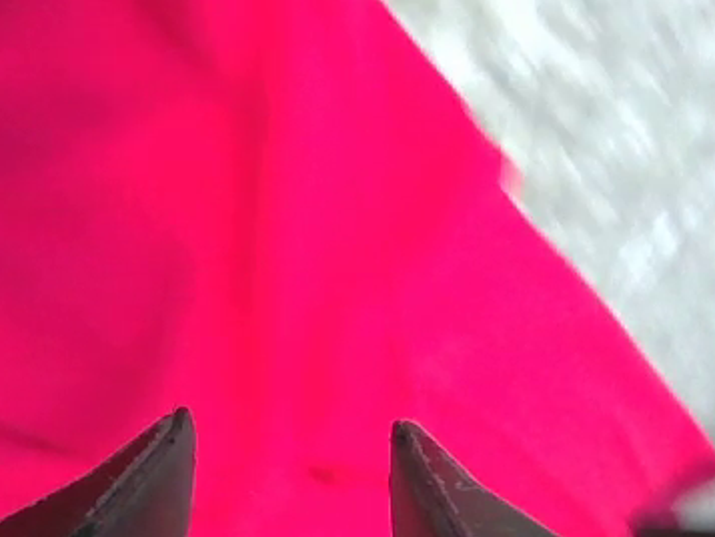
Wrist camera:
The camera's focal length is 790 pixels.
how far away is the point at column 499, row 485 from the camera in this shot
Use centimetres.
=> about 42.5 centimetres
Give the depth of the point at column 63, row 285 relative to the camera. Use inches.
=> about 9.2 inches
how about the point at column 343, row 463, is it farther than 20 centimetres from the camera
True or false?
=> true
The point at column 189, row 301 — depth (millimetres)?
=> about 260 millimetres
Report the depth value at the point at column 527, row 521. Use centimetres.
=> about 9.4 centimetres
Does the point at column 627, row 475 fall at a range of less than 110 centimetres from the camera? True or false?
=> true
